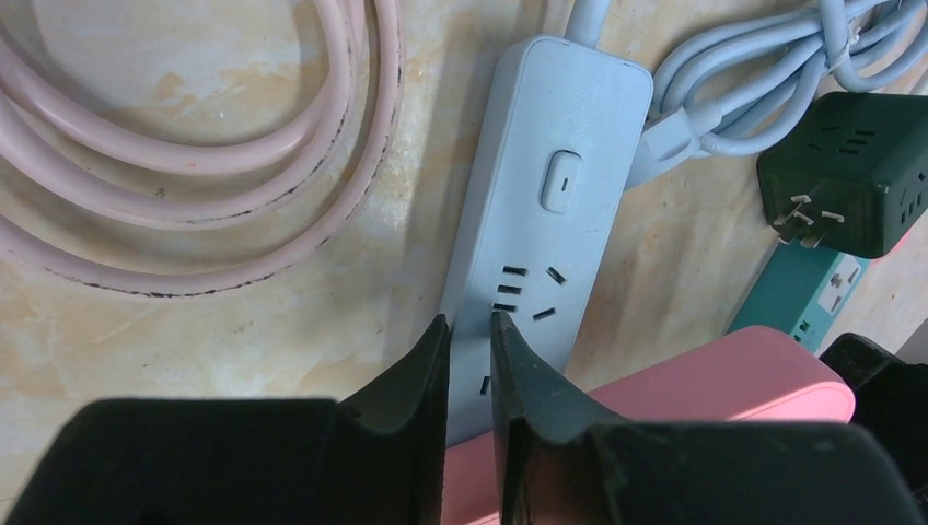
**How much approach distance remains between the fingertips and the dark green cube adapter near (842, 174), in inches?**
approx. 3 inches

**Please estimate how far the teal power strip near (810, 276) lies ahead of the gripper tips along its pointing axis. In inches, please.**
approx. 3 inches

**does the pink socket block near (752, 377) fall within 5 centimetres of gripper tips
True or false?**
false

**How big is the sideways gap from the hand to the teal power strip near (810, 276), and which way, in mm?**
right: 191 millimetres

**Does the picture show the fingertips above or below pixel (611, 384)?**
above

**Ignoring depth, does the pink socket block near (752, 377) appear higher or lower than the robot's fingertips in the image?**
lower

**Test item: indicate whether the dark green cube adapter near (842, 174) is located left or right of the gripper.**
right

